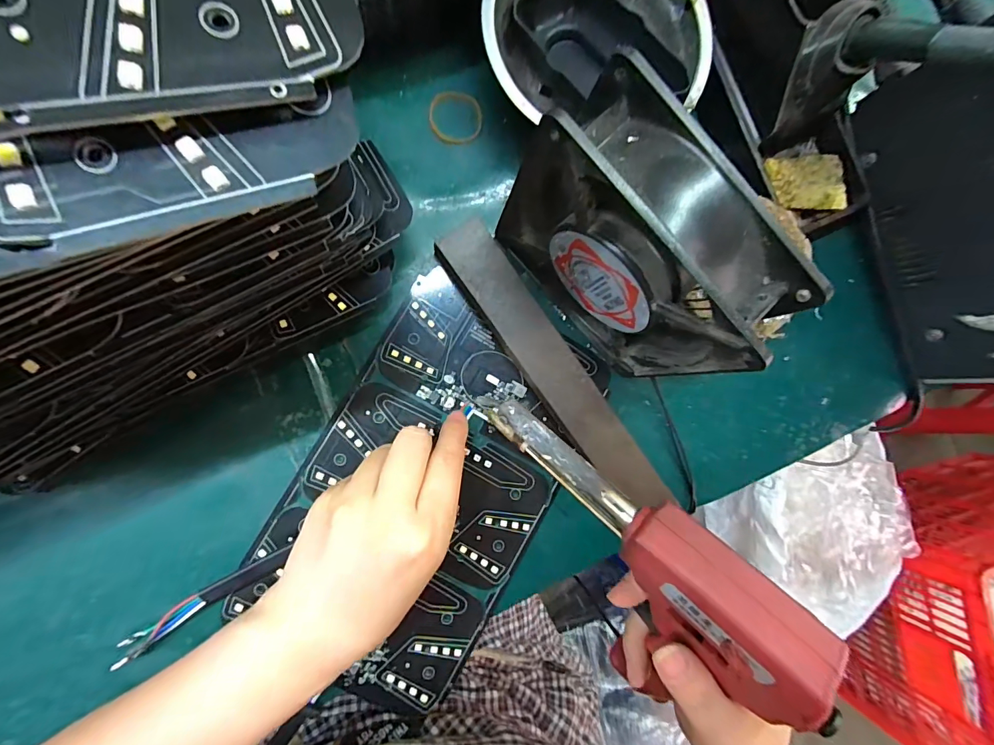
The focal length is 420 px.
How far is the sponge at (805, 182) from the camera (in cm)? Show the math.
Endpoints: (769, 182), (844, 182)
Real size: about 4.7 cm
Apparent size = 844 - 769 = 75 px
Distance = focal length * real size / apparent size = 420 * 4.7 / 75 = 26.3 cm
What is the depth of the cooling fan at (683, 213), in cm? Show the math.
Endpoints: (543, 116), (765, 367)
Real size: about 16.2 cm
Apparent size = sqrt((765 - 543)^2 + (367 - 116)^2) = 335 px
Distance = focal length * real size / apparent size = 420 * 16.2 / 335 = 20.3 cm
